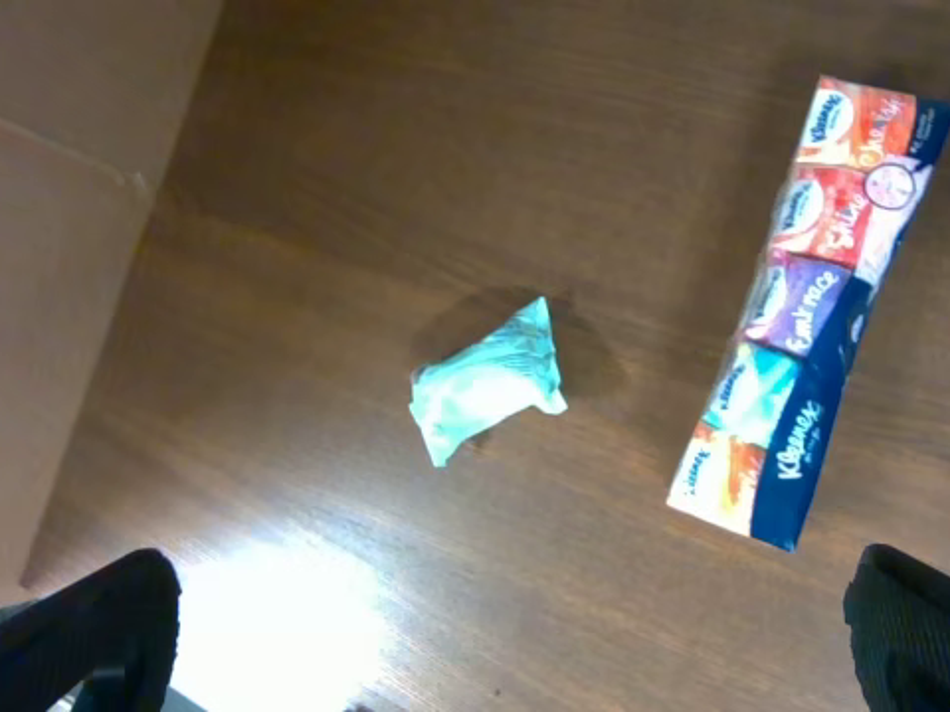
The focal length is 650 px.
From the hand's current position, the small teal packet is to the left.
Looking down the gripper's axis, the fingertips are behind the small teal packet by 12.0 inches.
